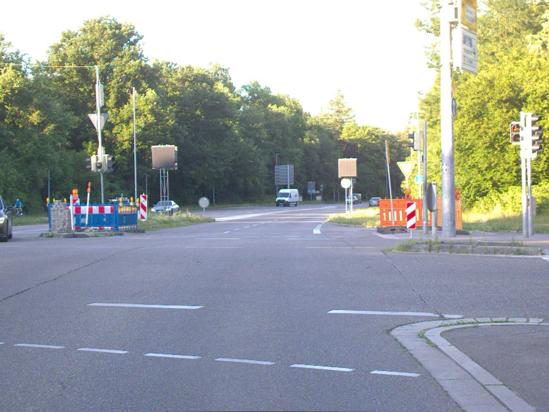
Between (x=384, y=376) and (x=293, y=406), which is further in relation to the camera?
(x=384, y=376)

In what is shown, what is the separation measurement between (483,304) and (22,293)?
630 cm

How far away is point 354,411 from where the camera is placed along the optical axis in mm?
7886

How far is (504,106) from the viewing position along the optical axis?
60.5m

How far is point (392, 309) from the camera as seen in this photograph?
44.5 ft

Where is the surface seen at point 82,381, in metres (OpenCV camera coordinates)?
(-1.45, 1.32, 8.90)

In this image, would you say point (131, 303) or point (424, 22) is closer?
point (131, 303)

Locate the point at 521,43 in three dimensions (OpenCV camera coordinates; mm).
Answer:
(16629, -10864, 79207)

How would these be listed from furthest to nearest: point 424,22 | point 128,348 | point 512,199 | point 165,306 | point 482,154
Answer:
point 424,22, point 482,154, point 512,199, point 165,306, point 128,348

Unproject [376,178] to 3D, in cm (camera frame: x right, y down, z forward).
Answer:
(628, -172, 7269)

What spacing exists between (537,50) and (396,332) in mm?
65444

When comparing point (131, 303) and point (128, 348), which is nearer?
point (128, 348)

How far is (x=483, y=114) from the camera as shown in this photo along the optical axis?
61.1 metres

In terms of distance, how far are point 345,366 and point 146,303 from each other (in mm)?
5478

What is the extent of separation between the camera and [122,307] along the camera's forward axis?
46.7ft

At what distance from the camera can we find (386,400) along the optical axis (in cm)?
825

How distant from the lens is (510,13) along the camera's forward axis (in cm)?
7758

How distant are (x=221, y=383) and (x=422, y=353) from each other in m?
2.37

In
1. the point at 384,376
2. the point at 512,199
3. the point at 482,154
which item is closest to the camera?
the point at 384,376

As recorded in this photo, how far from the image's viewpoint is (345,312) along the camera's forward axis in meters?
13.3

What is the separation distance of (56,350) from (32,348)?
0.34 metres

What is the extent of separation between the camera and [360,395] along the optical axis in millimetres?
8454

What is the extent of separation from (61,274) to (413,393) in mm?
11790
